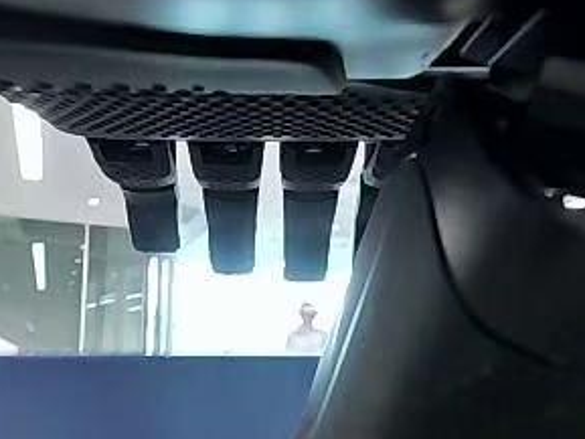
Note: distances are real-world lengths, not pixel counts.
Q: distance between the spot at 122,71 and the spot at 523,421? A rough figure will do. 0.06 m
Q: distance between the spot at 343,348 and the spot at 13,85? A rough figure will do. 0.05 m
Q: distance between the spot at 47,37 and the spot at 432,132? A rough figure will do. 0.04 m
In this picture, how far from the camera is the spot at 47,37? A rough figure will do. 0.06 m
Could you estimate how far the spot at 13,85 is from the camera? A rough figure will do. 0.07 m
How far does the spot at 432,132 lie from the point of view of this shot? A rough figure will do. 0.07 m
